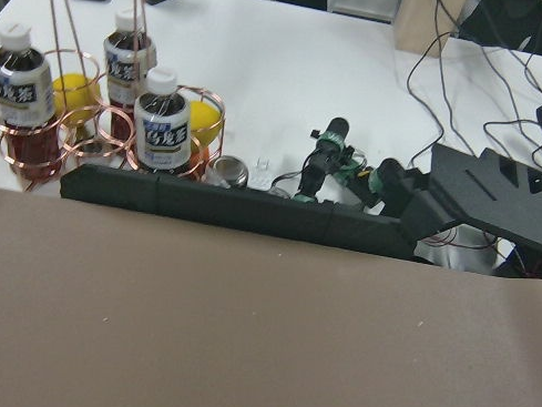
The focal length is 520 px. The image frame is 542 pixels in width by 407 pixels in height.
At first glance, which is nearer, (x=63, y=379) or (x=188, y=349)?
(x=63, y=379)

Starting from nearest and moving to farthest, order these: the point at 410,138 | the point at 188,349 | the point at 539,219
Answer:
the point at 188,349
the point at 539,219
the point at 410,138

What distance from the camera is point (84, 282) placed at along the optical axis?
1.640 feet

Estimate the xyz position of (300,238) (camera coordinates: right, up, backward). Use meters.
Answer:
(0.033, -0.040, -0.572)

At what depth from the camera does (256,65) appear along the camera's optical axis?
94.1 centimetres

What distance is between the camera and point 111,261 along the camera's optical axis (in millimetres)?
519

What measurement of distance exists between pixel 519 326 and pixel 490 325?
3.3 cm

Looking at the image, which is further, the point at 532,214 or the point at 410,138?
the point at 410,138

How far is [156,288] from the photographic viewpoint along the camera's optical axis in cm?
50.7

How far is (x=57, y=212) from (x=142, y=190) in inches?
3.67

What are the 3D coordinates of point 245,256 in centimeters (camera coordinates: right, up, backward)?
(-2.7, -5.7, -54.7)

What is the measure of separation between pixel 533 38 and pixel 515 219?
881mm

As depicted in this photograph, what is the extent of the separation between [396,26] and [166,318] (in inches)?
32.01

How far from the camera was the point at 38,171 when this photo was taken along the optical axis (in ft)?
2.19

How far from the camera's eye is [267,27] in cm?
102.8

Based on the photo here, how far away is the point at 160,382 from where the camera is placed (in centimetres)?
45.0

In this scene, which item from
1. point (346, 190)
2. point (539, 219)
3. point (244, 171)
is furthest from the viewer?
point (346, 190)

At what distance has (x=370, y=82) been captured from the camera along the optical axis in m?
0.96

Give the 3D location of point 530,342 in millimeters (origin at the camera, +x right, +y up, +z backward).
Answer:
(271, -145, -532)

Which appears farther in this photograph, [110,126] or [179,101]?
[110,126]

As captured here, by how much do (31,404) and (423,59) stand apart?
91.9 cm

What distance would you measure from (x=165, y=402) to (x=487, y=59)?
95.9cm

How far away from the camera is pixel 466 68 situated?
1.04m
